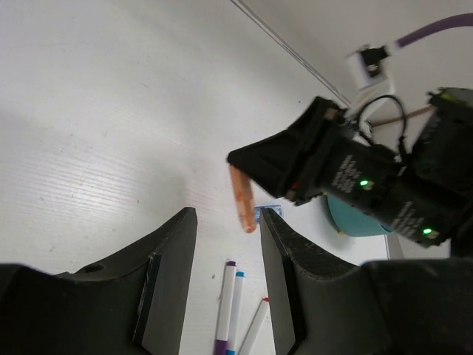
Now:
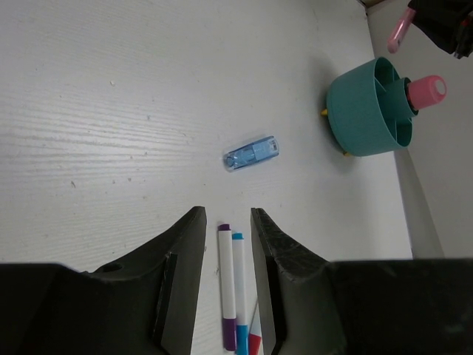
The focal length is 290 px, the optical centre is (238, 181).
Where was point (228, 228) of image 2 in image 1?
[234, 265]
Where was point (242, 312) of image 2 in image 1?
[232, 337]
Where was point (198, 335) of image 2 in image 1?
[195, 346]
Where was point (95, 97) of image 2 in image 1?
[162, 150]
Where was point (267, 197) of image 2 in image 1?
hidden
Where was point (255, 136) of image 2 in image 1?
[265, 201]
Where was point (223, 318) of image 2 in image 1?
[216, 339]
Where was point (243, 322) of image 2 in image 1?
[232, 347]
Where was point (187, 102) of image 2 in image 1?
[220, 165]
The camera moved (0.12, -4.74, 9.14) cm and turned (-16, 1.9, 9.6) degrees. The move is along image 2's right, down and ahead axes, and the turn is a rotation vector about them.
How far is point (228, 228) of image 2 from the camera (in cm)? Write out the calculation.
Match in image 1: (234, 265)
Lens distortion: small
Corrected for the turn = (234, 265) rotated by (16, -1.9, -9.6) degrees = (232, 182)
Shift in y = 182 - 228 = -46 px
Pixels from centre = 182 - 181 = 1 px
Depth = (focal length * move down - pixels from centre * move ahead) / shift = (290 * (-4.74) - 1 * 9.14) / (-46) = (-1374.6 - 9.14) / (-46) = -1383.74 / (-46) = 30.1 cm
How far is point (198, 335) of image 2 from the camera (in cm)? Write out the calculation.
Match in image 1: (195, 346)
Lens distortion: small
Corrected for the turn = (195, 346) rotated by (16, -1.9, -9.6) degrees = (209, 257)
Shift in y = 257 - 335 = -78 px
Pixels from centre = 257 - 181 = 76 px
Depth = (focal length * move down - pixels from centre * move ahead) / shift = (290 * (-4.74) - 76 * 9.14) / (-78) = (-1374.6 - 694.64) / (-78) = -2069.24 / (-78) = 26.5 cm
